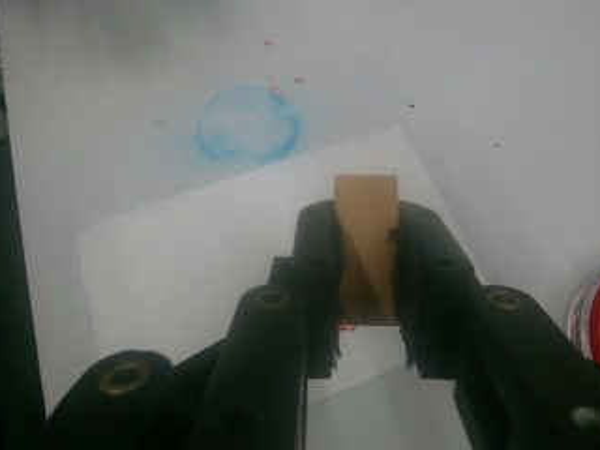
Q: What's the distance between the surface at [477, 310] and the surface at [192, 344] (centimetres)? Digits only.
A: 11.9
Q: Between the surface at [285, 385] and the surface at [308, 387], how far is it (centimetres)? Digits only.
A: 10.3
Q: Please determine how far apart the surface at [494, 419] and the surface at [584, 310] are. In centimetres, please. Digits only.
A: 11.7
Q: Depth to the surface at [477, 310], please. In centimetres, please. Digits only.
A: 6.7
Q: Of the surface at [494, 419] and the surface at [584, 310], which one is farther from the camera?
A: surface at [584, 310]
Q: Please verify whether the lens is less than 9 cm from the surface at [192, 344]. (yes/no)
A: no
Q: What distance separates the surface at [285, 385] from the camera (centimetres)? Digits only.
A: 5.4
Q: The surface at [308, 387] — depth (centimetres)? Digits only.
A: 15.0
